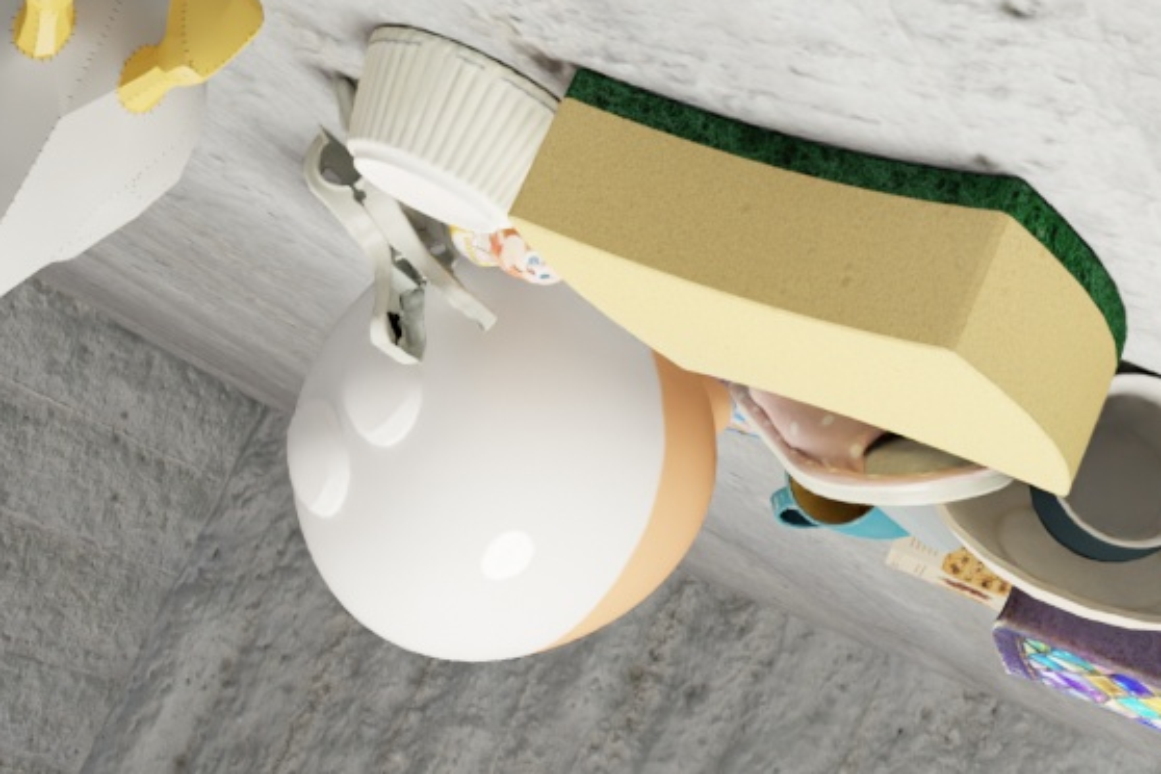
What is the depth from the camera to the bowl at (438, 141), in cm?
93.2
